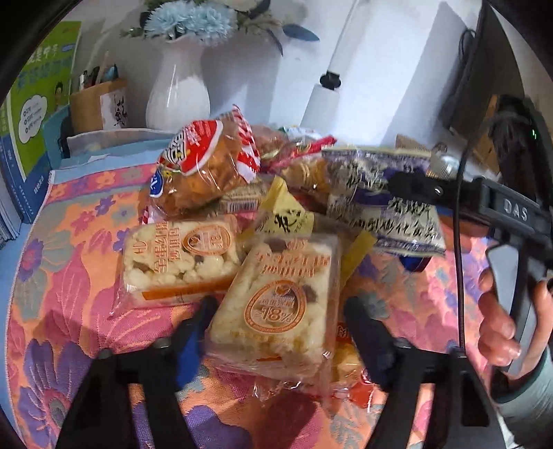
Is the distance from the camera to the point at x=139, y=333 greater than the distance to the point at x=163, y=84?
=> no
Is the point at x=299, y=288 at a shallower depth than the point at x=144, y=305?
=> yes
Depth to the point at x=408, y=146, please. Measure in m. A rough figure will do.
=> 0.28 metres
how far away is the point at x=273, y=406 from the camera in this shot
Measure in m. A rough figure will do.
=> 0.10 metres
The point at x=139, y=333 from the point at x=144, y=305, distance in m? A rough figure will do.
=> 0.02 metres
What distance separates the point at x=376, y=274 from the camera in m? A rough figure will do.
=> 0.18 metres
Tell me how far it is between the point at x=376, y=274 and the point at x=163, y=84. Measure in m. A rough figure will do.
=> 0.32 metres
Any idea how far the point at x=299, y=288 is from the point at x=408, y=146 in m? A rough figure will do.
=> 0.33 metres
